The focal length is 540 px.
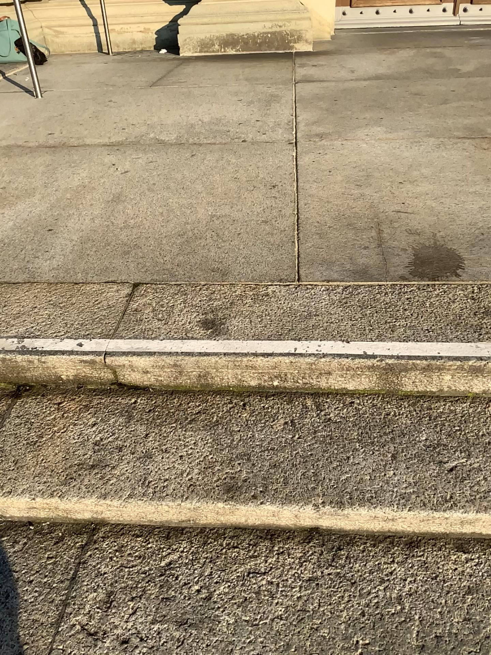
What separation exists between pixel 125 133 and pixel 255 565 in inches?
95.6

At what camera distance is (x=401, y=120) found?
2.93 metres

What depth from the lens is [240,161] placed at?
2443 mm

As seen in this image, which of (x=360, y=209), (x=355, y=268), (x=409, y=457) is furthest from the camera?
(x=360, y=209)

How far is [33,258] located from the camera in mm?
1725

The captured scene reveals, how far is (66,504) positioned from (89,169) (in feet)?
5.63

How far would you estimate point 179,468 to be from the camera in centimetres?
120

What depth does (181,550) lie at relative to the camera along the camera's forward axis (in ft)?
3.87

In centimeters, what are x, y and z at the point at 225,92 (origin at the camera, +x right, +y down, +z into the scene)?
(-13, -158, 376)

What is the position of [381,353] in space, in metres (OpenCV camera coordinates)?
(0.32, 0.08, 1.27)

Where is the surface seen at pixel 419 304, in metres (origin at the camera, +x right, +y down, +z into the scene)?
(0.46, -0.04, 1.43)

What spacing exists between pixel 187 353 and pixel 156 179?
1.22 metres

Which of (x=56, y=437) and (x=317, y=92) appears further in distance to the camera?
(x=317, y=92)

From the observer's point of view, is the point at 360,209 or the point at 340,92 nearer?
the point at 360,209

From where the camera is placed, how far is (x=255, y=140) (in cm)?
270

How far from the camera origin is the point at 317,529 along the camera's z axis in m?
1.19

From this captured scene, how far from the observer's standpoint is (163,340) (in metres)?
1.33

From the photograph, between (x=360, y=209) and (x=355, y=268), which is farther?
(x=360, y=209)

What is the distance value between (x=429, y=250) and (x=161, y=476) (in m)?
1.05

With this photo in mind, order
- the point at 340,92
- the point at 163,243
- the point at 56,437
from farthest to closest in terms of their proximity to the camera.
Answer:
1. the point at 340,92
2. the point at 163,243
3. the point at 56,437

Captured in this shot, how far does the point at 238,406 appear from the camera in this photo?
1.34 m

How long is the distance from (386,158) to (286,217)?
2.56 ft

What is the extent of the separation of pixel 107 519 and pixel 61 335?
0.46 metres
